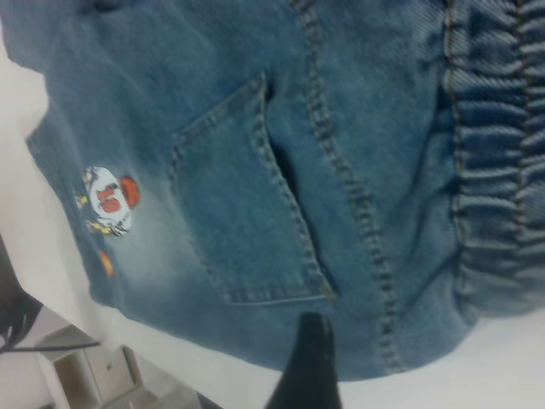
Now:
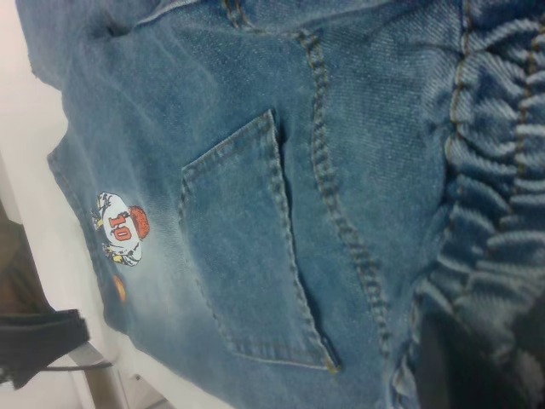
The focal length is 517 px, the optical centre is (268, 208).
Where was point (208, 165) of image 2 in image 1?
[200, 130]
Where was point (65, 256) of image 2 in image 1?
[44, 238]
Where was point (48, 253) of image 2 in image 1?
[25, 237]
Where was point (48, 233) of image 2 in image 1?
[24, 217]
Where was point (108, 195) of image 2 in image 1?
[96, 168]
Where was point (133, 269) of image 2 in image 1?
[122, 239]
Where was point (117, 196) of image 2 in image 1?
[105, 168]
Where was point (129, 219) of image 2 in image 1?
[117, 190]
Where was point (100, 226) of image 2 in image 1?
[85, 202]
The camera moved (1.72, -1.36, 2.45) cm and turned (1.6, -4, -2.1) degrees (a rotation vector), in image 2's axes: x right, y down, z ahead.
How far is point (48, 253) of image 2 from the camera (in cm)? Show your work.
Same point in image 1: (25, 237)
Lens distortion: small
Without the rotation = (25, 237) rotated by (-1.6, 4, 2.1) degrees = (66, 242)
Disparity in x = 66 - 48 = 18 px
Pixels from centre = 66 - 268 = -202 px
Depth = (focal length · move right - pixels from centre · move ahead) / disparity = (517 · 1.72 - (-202) · 2.45) / 18 = (889.24 - (-494.9)) / 18 = 1384.14 / 18 = 76.9 cm
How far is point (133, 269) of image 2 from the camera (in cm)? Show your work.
Same point in image 1: (122, 239)
Lens distortion: small
Without the rotation = (122, 239) rotated by (-1.6, 4, 2.1) degrees = (159, 248)
Disparity in x = 159 - 133 = 26 px
Pixels from centre = 159 - 268 = -109 px
Depth = (focal length · move right - pixels from centre · move ahead) / disparity = (517 · 1.72 - (-109) · 2.45) / 26 = (889.24 - (-267.05)) / 26 = 1156.29 / 26 = 44.5 cm
